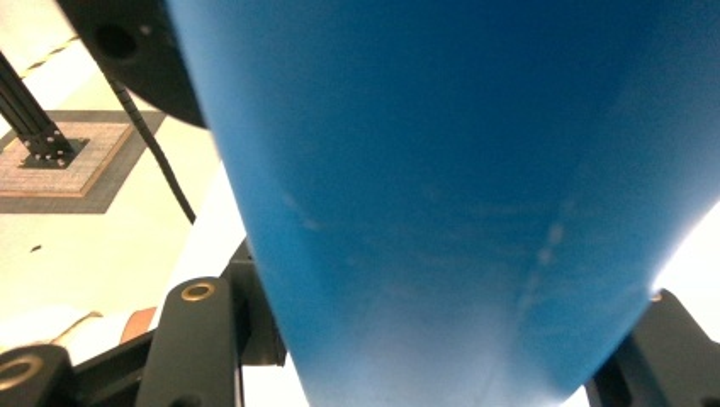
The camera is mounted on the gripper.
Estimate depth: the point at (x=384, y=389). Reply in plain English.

The point at (x=384, y=389) lies at roughly 70 mm from the camera.

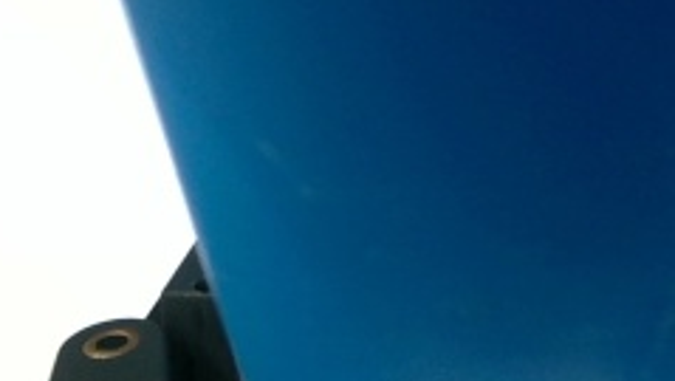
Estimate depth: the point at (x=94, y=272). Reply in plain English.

The point at (x=94, y=272) lies at roughly 241 mm from the camera.

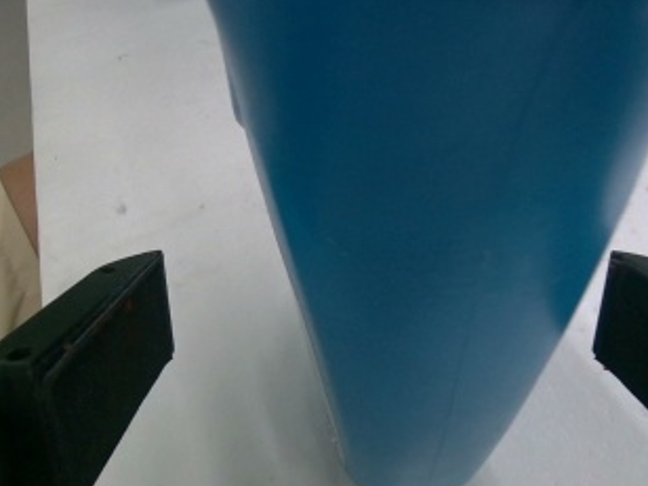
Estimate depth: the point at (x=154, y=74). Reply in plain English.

The point at (x=154, y=74) lies at roughly 302 mm from the camera.

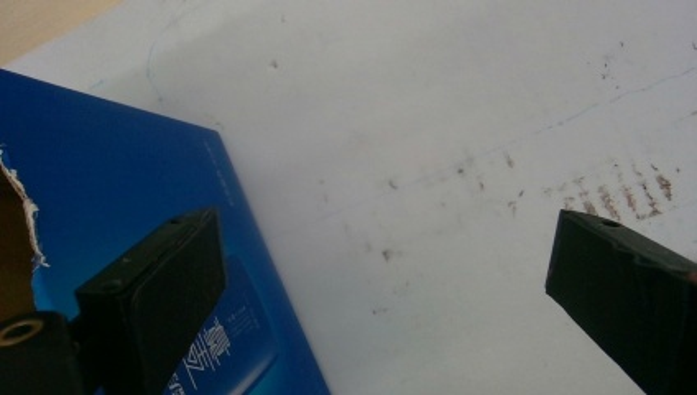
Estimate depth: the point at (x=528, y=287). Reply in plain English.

The point at (x=528, y=287) lies at roughly 240 mm from the camera.

